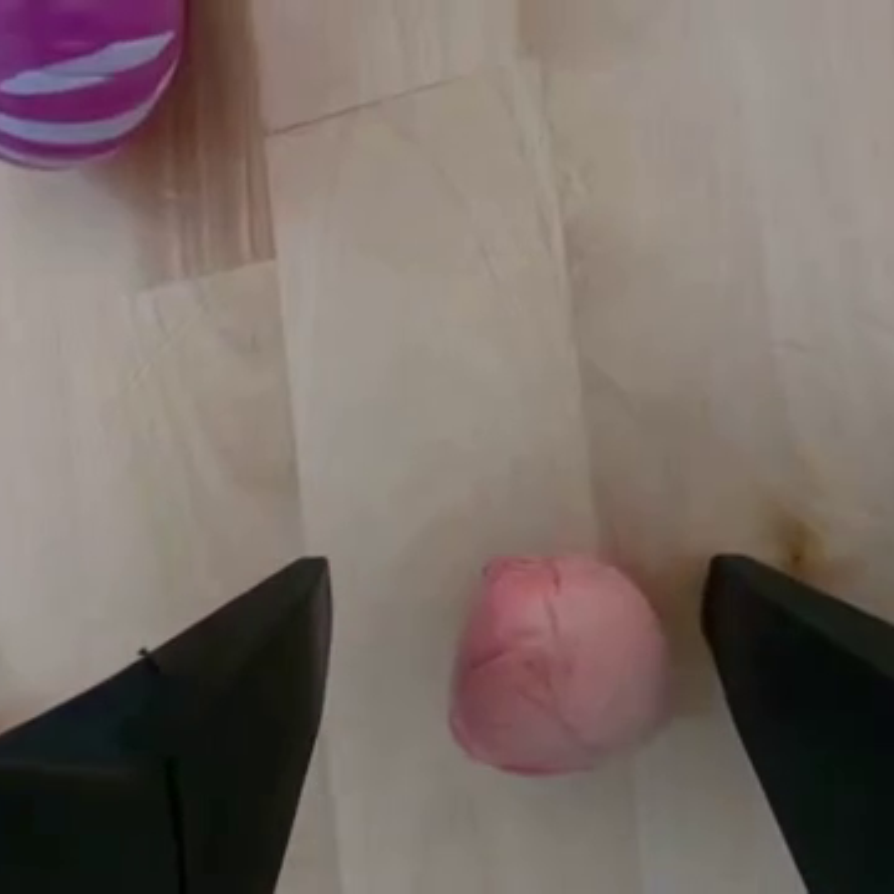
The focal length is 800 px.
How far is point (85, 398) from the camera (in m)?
0.145
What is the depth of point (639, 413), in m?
0.113
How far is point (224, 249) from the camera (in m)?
0.136
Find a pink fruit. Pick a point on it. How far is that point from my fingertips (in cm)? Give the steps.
Where the fingertips would meet: pixel (515, 587), depth ≈ 10.9 cm
Pink fruit: pixel (559, 664), depth ≈ 9.3 cm
Forward = object depth - fingertip depth = 9.3 - 10.9 = -1.6 cm
Right of the fingertips ≈ 0.4 cm
Down from the fingertips ≈ 0.6 cm
Total distance = sqrt(forward^2 + right^2 + down^2) = sqrt((-1.6)^2 + 0.4^2 + 0.6^2) = 1.8 cm
